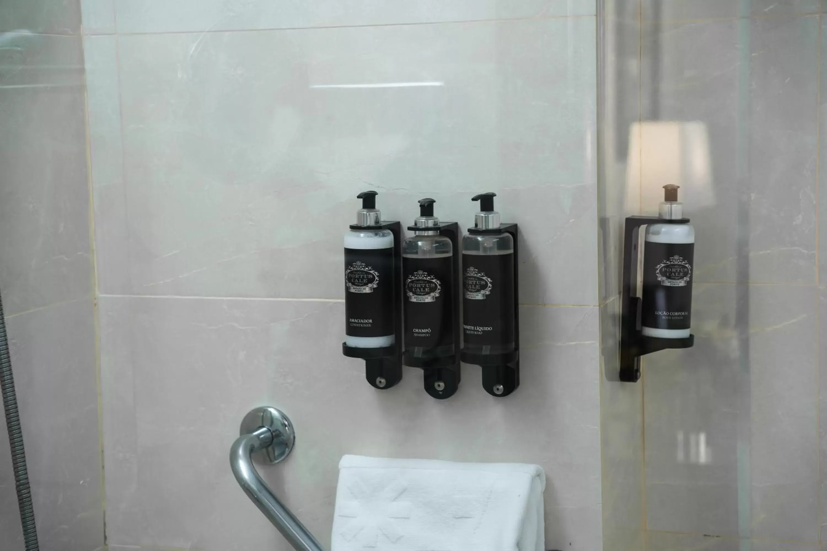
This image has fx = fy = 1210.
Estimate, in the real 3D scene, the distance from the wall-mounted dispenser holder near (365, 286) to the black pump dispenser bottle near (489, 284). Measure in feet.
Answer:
0.5
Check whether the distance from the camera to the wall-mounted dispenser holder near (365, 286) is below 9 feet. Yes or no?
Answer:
Yes.
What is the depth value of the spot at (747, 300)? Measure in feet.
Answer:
4.8
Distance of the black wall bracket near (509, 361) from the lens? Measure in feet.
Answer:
4.8
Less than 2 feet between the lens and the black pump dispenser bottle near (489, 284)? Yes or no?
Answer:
No.
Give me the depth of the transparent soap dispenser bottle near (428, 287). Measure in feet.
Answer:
4.8
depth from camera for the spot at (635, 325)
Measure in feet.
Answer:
5.1
